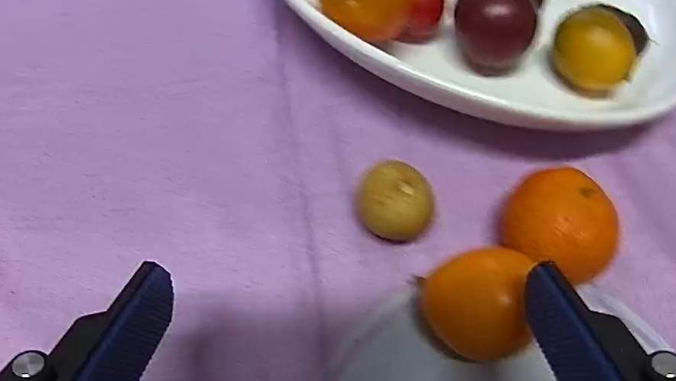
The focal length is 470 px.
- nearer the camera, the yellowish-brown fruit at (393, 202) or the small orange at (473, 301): the small orange
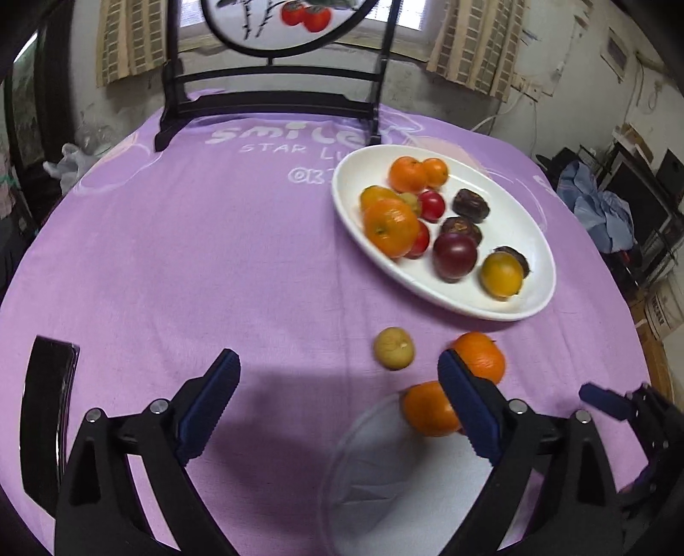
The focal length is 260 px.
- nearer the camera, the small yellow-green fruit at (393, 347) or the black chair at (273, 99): the small yellow-green fruit
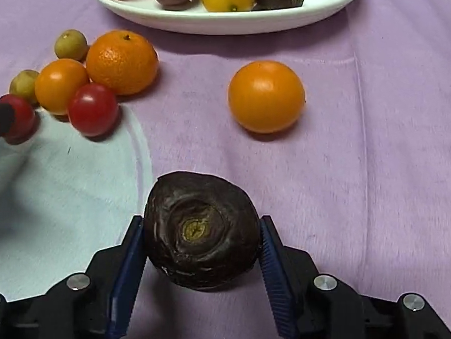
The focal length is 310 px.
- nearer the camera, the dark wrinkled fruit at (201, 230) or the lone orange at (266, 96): the dark wrinkled fruit
